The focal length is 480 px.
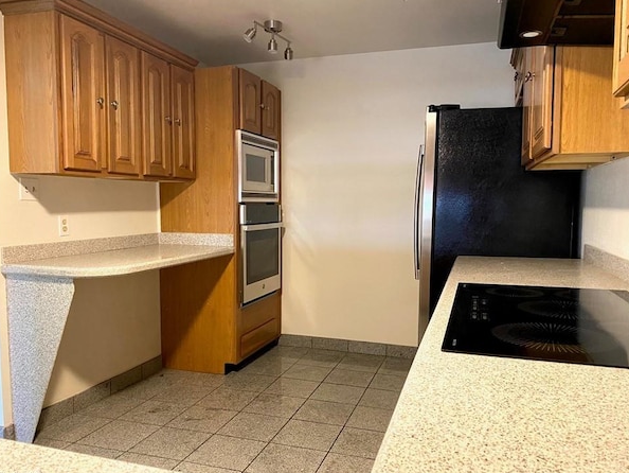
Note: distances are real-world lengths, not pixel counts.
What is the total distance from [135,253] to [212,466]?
128cm

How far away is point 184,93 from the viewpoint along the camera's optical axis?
10.6ft

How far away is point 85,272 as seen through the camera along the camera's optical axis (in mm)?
2156

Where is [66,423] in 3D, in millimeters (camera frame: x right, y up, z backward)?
(-1337, -1006, -2594)

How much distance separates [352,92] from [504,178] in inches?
64.0

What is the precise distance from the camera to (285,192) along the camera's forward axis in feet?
13.1

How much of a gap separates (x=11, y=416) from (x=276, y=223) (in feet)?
7.02

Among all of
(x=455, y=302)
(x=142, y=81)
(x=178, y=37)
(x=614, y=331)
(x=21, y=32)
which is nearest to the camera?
(x=614, y=331)

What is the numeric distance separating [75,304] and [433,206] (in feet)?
6.89

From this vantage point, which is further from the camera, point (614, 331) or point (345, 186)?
point (345, 186)

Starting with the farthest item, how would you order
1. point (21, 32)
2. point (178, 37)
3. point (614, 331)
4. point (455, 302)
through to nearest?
point (178, 37), point (21, 32), point (455, 302), point (614, 331)

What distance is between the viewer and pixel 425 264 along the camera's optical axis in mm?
2697

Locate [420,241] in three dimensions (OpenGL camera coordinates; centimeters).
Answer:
(60, -3, -271)

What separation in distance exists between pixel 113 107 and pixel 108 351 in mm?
1486

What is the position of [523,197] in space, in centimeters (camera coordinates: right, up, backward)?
(111, 21, -256)

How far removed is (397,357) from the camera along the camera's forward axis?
377cm

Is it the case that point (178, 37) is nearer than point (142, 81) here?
No

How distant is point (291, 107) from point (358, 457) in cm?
271

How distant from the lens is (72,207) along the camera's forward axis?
2721 millimetres

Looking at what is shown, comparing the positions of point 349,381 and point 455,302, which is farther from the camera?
point 349,381

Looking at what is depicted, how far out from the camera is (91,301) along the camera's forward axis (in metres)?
2.87

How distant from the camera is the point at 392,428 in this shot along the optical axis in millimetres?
663

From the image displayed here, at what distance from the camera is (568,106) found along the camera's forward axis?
1.66 meters
